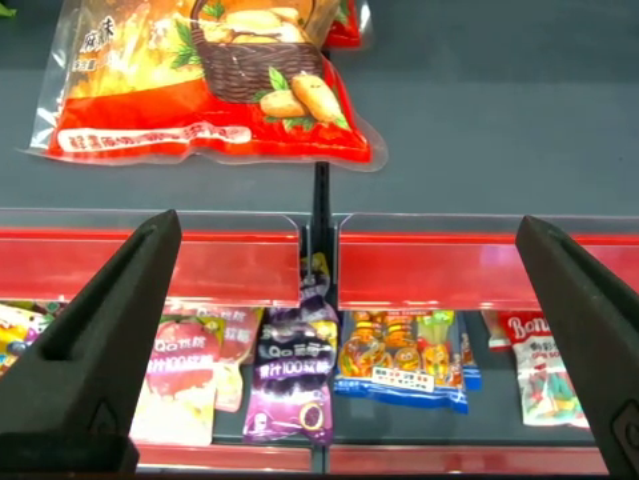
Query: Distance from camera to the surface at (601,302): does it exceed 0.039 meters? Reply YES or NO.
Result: YES
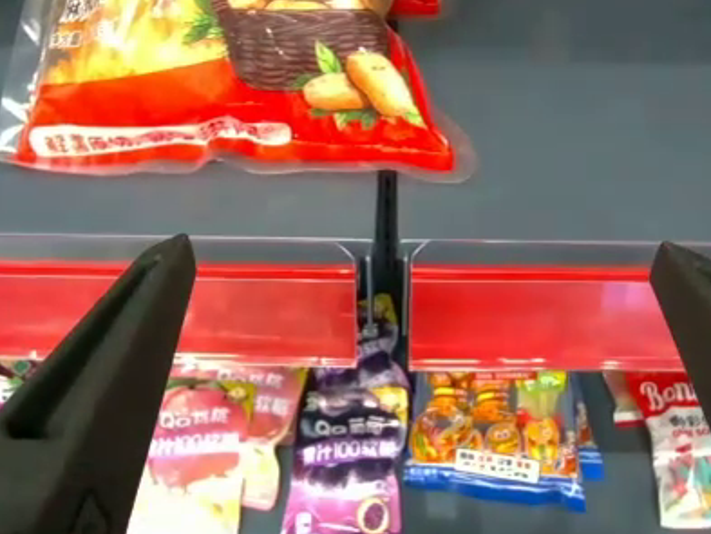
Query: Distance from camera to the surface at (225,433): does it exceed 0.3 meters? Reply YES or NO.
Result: YES
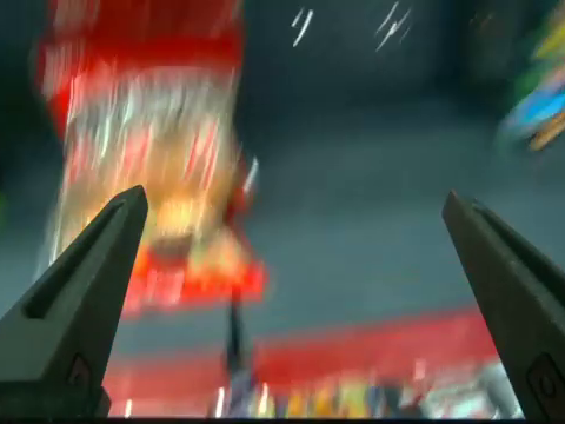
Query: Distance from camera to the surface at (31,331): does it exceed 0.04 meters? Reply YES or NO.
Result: YES
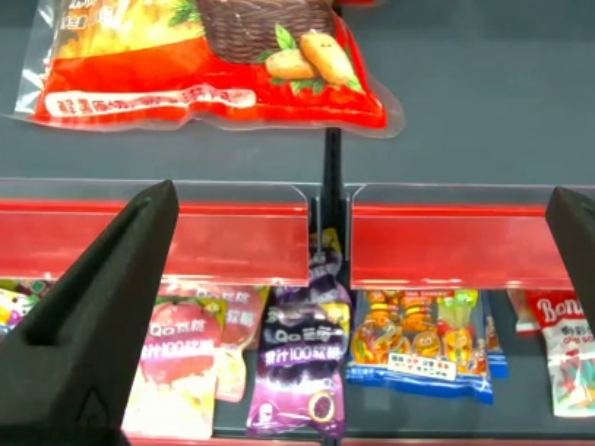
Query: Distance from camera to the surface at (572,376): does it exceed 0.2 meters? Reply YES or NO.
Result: YES
